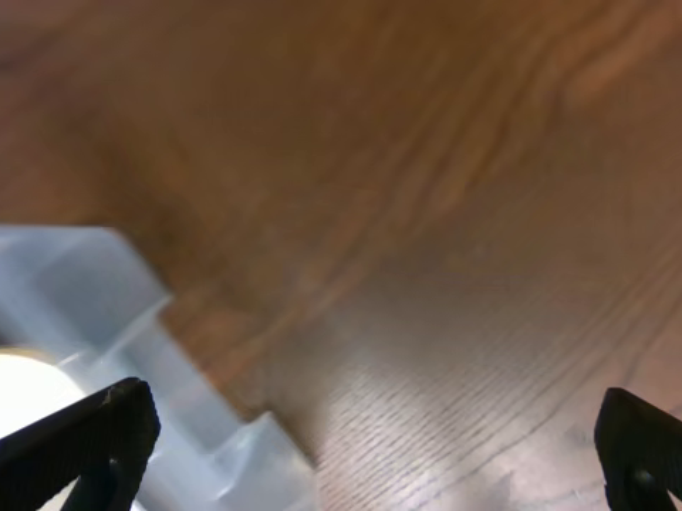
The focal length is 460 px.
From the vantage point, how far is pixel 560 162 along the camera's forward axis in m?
0.291

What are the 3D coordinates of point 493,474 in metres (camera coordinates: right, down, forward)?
(0.111, 0.159, 0.327)

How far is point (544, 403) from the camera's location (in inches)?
12.49

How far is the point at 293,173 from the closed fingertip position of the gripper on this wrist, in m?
0.227

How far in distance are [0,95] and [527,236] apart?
0.352 metres

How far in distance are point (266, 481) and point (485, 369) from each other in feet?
0.578

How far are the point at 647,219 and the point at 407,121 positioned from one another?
174mm

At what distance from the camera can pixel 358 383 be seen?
1.053 feet

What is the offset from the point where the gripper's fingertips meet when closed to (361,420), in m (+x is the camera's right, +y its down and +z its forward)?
(0.009, 0.082, 0.230)

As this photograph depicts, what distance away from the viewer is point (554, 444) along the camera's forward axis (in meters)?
0.322

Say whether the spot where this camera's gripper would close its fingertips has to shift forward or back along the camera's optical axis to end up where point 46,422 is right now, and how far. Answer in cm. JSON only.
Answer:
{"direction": "back", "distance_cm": 2.2}

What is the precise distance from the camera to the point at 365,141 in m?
0.296

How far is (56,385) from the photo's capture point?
0.259m

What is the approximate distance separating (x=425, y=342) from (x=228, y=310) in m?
0.136

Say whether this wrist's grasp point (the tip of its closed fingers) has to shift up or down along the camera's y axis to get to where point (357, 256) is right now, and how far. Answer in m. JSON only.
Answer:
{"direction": "up", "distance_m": 0.034}

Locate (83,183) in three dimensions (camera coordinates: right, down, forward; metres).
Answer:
(-0.167, -0.047, 0.309)

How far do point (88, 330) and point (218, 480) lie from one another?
0.456ft

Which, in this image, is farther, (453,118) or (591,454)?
(591,454)

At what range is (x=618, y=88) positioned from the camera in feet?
0.927

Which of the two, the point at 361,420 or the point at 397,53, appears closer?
the point at 397,53

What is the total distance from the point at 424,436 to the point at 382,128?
215 millimetres

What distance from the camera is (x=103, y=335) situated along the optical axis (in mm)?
320

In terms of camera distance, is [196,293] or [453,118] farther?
[196,293]

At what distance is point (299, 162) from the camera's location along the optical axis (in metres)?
0.300

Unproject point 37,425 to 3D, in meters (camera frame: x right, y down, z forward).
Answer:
(-0.045, 0.025, 0.072)
